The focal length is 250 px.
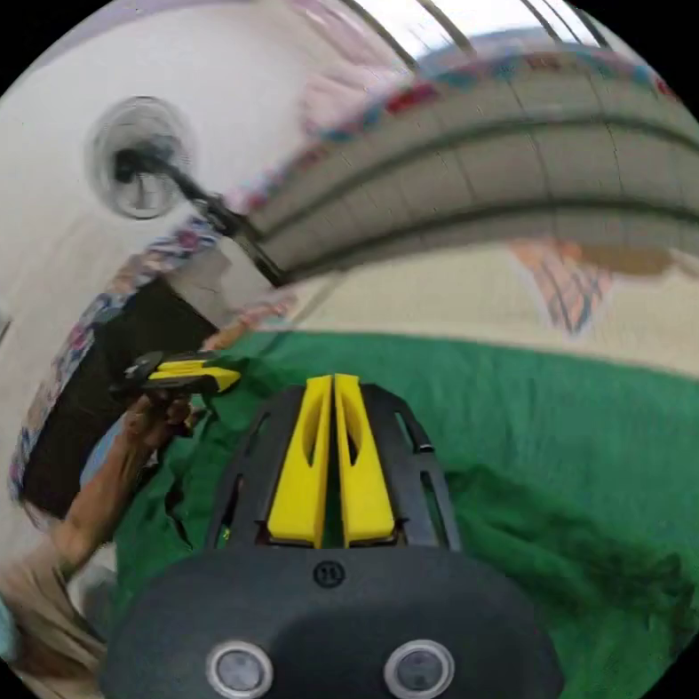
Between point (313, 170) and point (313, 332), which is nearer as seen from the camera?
point (313, 332)

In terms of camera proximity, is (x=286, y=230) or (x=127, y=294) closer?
(x=127, y=294)

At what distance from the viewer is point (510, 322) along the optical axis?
411 millimetres

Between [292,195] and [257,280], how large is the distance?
794mm

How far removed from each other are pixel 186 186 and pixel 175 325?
31.45 inches

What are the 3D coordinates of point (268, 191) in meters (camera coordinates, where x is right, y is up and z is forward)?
(-0.447, 0.935, 1.265)

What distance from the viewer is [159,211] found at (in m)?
0.943

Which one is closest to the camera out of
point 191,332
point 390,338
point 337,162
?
point 390,338

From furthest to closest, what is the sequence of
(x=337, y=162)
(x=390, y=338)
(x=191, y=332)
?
(x=191, y=332), (x=337, y=162), (x=390, y=338)

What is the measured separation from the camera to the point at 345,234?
1337 millimetres

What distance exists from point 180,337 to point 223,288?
48.7 centimetres

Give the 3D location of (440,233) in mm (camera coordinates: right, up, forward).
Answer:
(405, 524, 1027)

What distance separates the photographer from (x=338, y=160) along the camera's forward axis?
965mm

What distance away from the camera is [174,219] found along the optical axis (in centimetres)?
124.0

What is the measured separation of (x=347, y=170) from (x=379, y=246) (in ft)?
1.374

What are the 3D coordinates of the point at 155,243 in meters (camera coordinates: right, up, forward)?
(-1.150, 0.690, 1.173)

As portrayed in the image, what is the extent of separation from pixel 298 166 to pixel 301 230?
1.409ft

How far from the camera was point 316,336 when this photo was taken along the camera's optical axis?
2.299 ft

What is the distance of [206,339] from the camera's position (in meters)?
1.424

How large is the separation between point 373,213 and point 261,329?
0.777 metres

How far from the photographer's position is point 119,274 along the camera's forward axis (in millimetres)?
1020

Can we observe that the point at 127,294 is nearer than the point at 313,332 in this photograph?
No

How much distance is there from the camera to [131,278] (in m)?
1.075
